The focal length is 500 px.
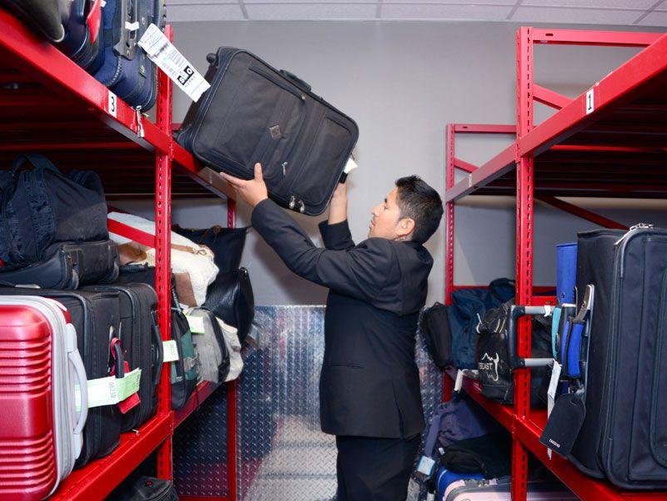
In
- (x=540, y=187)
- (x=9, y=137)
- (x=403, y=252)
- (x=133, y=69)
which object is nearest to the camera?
(x=133, y=69)

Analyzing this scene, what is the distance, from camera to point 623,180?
2669 mm

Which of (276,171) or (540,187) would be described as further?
(540,187)

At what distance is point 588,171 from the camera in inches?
96.1

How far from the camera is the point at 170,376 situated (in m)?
1.75

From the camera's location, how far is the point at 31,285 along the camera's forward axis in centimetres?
130

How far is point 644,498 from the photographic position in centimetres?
116

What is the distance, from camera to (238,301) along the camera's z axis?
2331 millimetres

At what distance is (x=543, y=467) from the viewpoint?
8.10 feet

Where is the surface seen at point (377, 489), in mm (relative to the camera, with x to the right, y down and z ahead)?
(179, 979, 2045)

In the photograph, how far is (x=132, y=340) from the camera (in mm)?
1424

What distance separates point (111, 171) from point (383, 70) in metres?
1.82

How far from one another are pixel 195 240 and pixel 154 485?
1.52 m

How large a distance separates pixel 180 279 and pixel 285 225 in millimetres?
500

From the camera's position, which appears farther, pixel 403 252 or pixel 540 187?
pixel 540 187

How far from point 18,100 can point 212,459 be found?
8.17ft

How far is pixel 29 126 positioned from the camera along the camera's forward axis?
1.52m

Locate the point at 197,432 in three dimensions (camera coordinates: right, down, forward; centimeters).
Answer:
(-85, 113, 310)

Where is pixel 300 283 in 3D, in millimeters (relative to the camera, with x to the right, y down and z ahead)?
(-214, 215, 3248)

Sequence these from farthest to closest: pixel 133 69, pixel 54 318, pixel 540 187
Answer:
pixel 540 187 → pixel 133 69 → pixel 54 318

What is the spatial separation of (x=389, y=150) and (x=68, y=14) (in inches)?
94.9

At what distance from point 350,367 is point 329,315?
0.90 ft

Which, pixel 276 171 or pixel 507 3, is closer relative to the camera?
pixel 276 171
